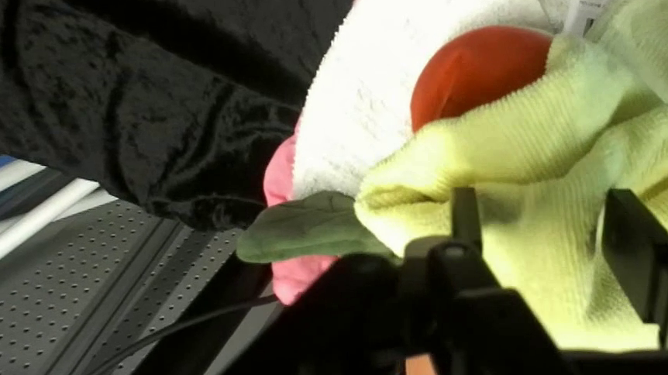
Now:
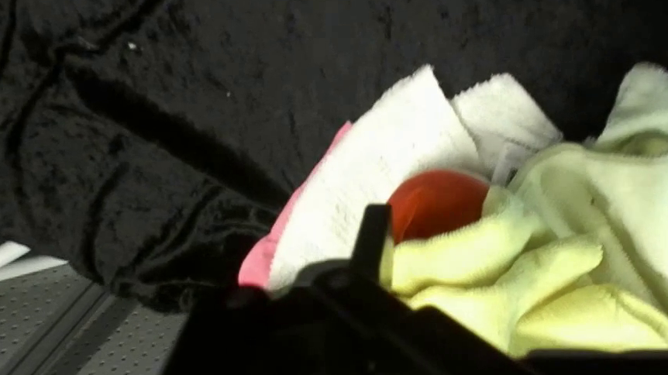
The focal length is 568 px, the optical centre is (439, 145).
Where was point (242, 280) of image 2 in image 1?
[267, 190]
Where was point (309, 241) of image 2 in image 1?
[331, 138]
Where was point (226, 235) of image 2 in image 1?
[251, 142]
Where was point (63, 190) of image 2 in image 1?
[74, 105]
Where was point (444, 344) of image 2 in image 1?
on the gripper
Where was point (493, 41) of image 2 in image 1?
out of view
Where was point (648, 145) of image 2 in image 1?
out of view
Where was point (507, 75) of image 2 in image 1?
out of view
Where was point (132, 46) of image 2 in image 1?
out of view
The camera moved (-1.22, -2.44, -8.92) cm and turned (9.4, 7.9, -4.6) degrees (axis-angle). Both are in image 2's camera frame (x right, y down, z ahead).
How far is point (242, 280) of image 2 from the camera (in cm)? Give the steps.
Same point in image 1: (267, 190)
Lens distortion: small
With the camera's turn undone = (267, 190) rotated by (-9.4, -7.9, 4.6) degrees = (164, 273)
Shift in x = 164 − 242 = -78 px
Pixels from centre = 164 − 439 = -275 px
Depth = (focal length × move right − pixels from centre × move ahead) ÷ shift = (568 × (-1.22) − (-275) × (-8.92)) ÷ (-78) = (-692.96 − 2453) ÷ (-78) = -3145.96 ÷ (-78) = 40.3 cm
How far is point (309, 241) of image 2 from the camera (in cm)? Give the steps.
Same point in image 1: (331, 138)
Lens distortion: small
With the camera's turn undone = (331, 138) rotated by (-9.4, -7.9, 4.6) degrees = (243, 221)
Shift in x = 243 − 309 = -66 px
Pixels from centre = 243 − 439 = -196 px
Depth = (focal length × move right − pixels from centre × move ahead) ÷ shift = (568 × (-1.22) − (-196) × (-8.92)) ÷ (-66) = (-692.96 − 1748.32) ÷ (-66) = -2441.28 ÷ (-66) = 37.0 cm
